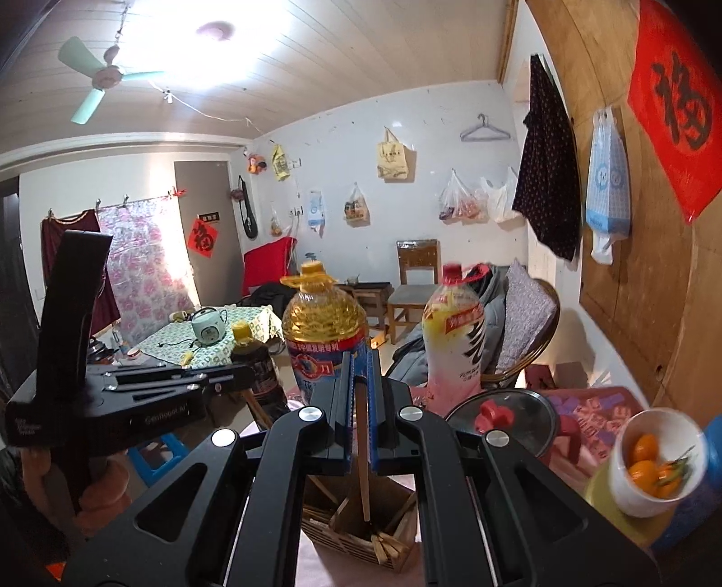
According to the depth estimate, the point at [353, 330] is 0.5 m from the camera.
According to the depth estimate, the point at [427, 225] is 2.3 m from the camera.
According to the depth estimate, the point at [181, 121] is 1.6 m from the camera.
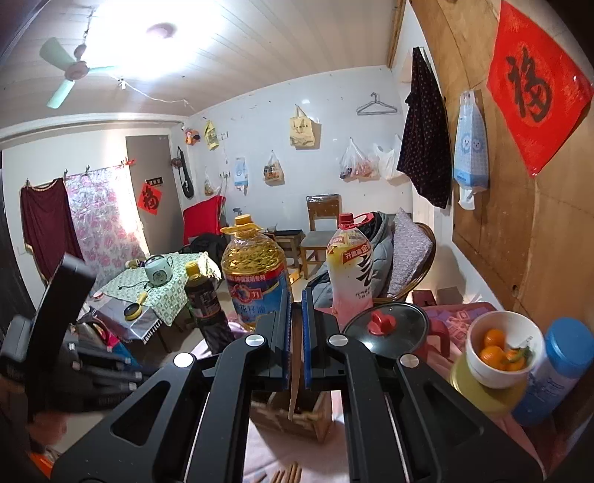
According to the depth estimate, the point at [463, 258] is 0.8 m from the camera.
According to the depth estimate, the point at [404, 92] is 1.7 m from the camera.
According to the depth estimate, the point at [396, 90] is 1.8 m from the camera.
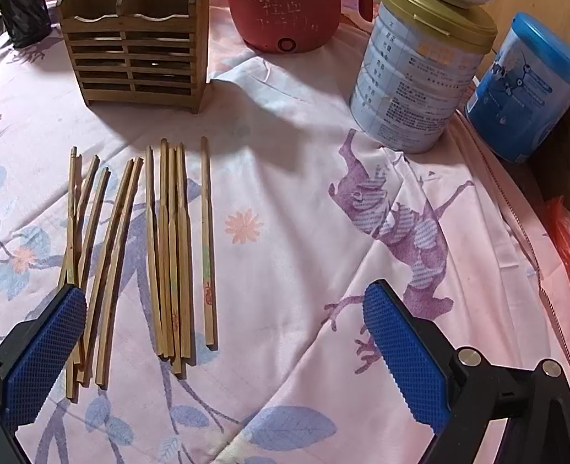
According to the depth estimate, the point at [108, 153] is 0.3 m from the camera.
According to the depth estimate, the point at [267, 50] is 0.4 m from the camera.
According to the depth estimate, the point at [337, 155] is 0.4 m from the camera.
